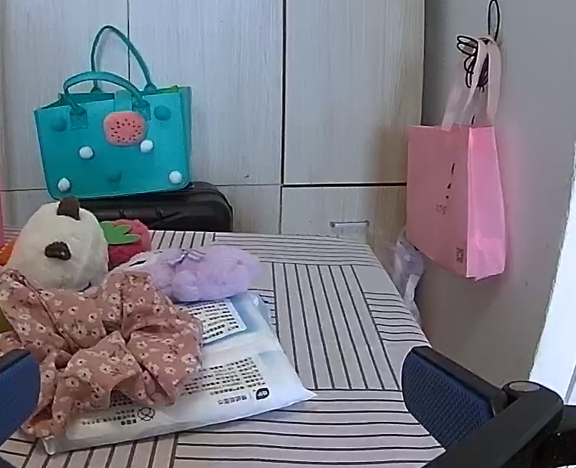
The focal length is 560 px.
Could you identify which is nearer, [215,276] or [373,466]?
[373,466]

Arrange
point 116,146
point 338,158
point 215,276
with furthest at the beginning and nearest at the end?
point 338,158 > point 116,146 > point 215,276

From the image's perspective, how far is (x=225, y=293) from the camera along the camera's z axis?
341mm

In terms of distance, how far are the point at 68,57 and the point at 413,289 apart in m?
0.951

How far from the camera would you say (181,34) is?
3.923 ft

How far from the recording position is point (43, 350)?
25.5 cm

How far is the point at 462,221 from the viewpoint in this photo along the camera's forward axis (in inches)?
37.81

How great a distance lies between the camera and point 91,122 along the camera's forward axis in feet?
3.417

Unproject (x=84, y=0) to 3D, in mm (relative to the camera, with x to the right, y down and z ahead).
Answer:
(-445, -527, 1129)

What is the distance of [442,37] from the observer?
1.253 metres

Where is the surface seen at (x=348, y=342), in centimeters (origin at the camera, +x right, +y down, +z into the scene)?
(4.2, 7.4, 38.1)

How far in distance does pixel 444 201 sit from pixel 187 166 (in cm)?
51.5

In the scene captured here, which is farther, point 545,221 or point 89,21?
point 89,21

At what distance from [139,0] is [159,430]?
1116 mm

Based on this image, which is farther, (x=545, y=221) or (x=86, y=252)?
(x=545, y=221)

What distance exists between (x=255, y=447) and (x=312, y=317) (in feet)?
0.509

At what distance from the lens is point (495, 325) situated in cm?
98.2

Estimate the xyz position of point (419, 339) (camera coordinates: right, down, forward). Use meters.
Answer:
(0.095, 0.074, 0.390)

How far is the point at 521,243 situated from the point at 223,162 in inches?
27.80

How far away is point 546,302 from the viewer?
81.9 cm

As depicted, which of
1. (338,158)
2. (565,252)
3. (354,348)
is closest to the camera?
(354,348)

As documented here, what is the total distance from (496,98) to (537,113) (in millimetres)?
141

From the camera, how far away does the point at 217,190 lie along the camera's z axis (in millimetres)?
1330
